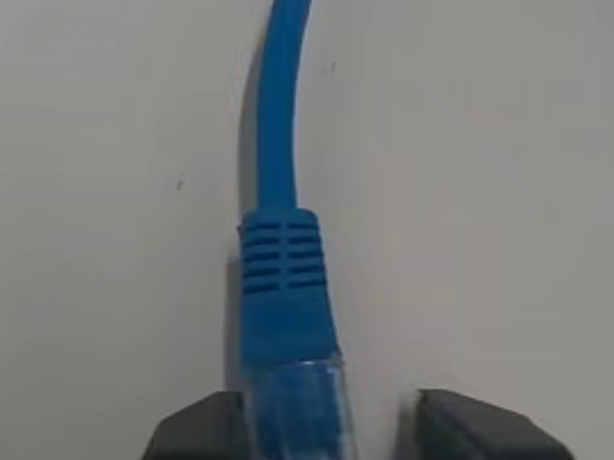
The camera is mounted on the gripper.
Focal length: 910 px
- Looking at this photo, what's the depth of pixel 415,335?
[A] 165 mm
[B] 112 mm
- B
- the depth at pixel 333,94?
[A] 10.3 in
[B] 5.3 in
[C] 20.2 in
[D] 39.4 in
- B
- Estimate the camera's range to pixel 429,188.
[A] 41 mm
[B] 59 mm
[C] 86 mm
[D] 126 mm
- D
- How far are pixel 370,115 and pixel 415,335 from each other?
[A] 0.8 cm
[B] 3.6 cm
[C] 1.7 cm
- B
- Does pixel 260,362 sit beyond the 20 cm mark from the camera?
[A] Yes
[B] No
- B
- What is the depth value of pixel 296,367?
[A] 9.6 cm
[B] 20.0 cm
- A
